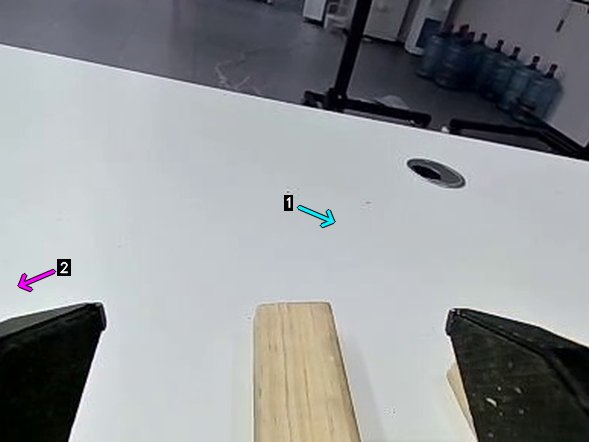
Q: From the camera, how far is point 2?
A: 21.1cm
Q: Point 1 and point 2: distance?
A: 20.1cm
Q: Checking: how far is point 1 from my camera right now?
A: 33.5cm
